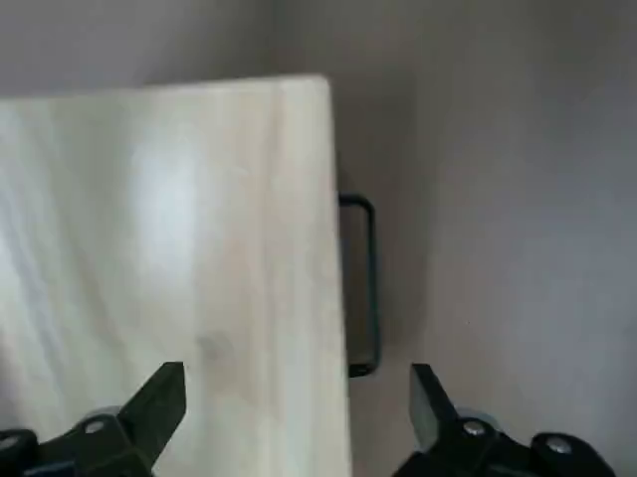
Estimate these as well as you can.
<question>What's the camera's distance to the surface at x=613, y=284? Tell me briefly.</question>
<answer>Estimated at 48.4 centimetres.</answer>
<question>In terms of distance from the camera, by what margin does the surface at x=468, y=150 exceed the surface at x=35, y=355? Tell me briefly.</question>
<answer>By about 16.3 centimetres.</answer>
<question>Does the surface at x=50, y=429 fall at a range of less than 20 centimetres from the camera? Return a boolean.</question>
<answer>False</answer>
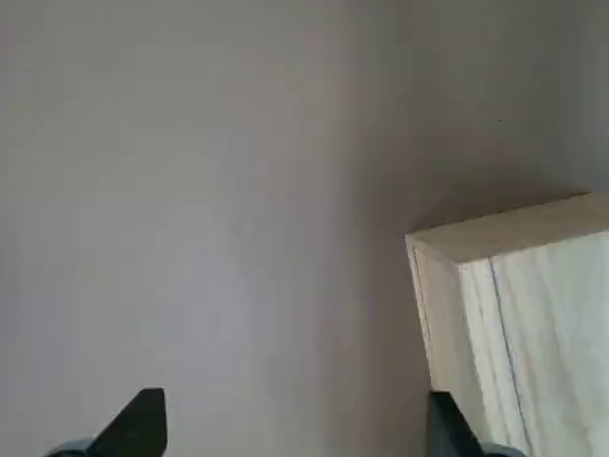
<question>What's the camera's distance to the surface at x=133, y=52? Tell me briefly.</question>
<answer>Estimated at 55.4 centimetres.</answer>
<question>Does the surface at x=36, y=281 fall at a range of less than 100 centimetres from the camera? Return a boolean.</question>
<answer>True</answer>
